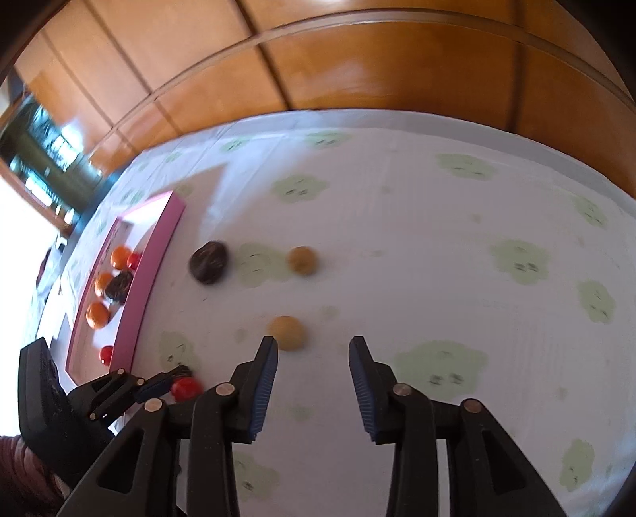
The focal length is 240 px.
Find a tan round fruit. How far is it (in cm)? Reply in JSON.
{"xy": [288, 331], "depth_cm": 16.5}
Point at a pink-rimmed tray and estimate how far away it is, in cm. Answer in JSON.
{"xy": [146, 227], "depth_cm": 32.0}
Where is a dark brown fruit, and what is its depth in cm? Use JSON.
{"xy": [208, 263], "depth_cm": 21.1}
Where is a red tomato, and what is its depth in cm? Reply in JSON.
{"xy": [186, 388], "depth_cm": 16.7}
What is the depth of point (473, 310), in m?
0.150
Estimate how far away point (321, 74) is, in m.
0.286
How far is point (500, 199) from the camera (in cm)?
17.8
